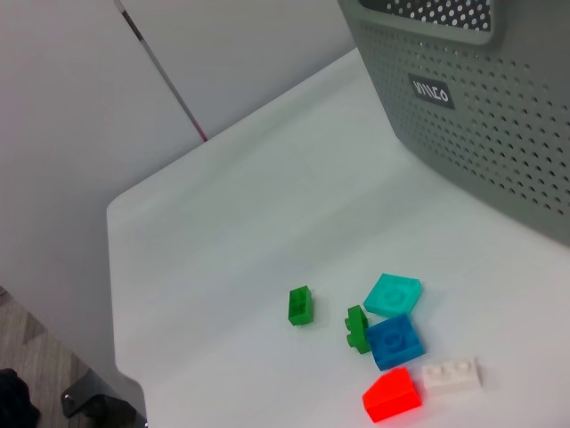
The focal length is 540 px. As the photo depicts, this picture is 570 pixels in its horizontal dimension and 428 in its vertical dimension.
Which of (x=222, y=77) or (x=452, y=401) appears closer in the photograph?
(x=452, y=401)

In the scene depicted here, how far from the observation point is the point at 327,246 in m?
0.489

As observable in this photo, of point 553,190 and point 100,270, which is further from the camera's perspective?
point 100,270

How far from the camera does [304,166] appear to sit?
0.624 m

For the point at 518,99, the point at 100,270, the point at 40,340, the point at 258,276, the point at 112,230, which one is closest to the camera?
the point at 518,99

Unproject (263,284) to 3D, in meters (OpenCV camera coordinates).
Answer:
(-0.025, 0.062, 0.489)

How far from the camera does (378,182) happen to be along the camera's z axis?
52.7cm

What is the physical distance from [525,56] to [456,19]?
0.058 metres

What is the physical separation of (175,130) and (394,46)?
1.624 ft

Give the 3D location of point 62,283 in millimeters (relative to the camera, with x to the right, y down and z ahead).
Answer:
(-366, 108, 877)

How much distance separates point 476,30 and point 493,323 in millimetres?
179

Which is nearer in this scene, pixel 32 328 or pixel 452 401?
pixel 452 401

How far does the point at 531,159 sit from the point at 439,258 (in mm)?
112

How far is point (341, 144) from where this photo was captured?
0.620 m

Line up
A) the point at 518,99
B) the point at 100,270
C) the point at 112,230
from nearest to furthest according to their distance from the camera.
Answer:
1. the point at 518,99
2. the point at 112,230
3. the point at 100,270

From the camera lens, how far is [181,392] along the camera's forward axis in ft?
1.421

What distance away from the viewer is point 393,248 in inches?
17.55

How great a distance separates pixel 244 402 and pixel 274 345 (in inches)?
1.96

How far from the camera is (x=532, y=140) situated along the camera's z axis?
0.319 meters

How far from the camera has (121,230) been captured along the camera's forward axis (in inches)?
28.40

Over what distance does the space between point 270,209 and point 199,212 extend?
0.115 m

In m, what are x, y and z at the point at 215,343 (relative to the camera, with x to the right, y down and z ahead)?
(-0.064, 0.107, 0.458)

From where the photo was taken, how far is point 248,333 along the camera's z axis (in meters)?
0.449
